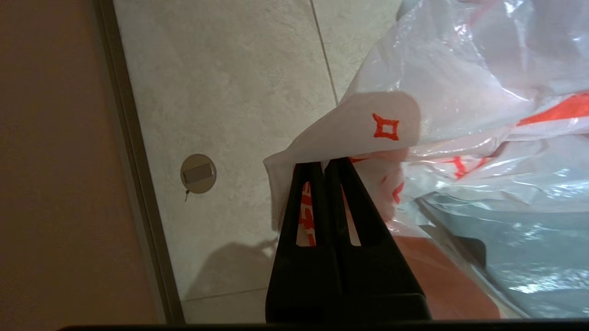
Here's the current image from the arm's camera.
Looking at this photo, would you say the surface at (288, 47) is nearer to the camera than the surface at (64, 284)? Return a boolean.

false

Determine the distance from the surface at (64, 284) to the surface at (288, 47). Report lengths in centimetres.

~40.5 cm

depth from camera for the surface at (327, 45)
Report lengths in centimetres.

~43.3 cm

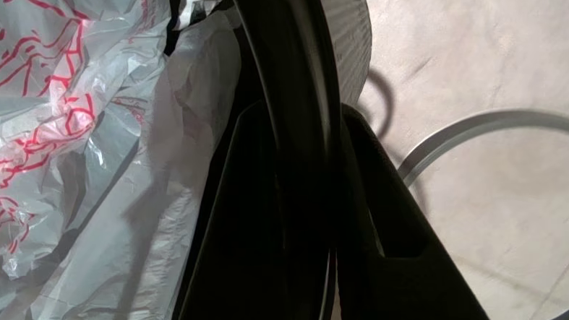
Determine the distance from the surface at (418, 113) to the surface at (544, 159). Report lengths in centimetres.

~12.5 cm

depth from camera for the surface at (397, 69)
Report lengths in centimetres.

~39.9 cm

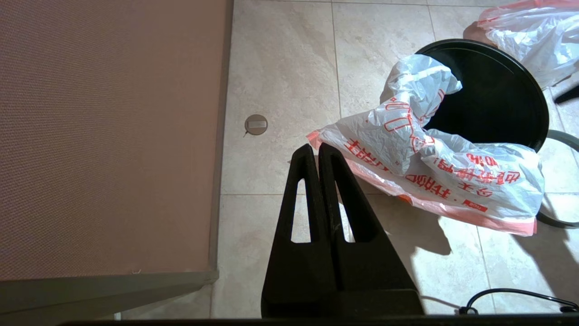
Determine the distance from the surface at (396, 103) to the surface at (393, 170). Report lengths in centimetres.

~11.6 cm

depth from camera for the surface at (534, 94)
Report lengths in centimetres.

~48.9 cm

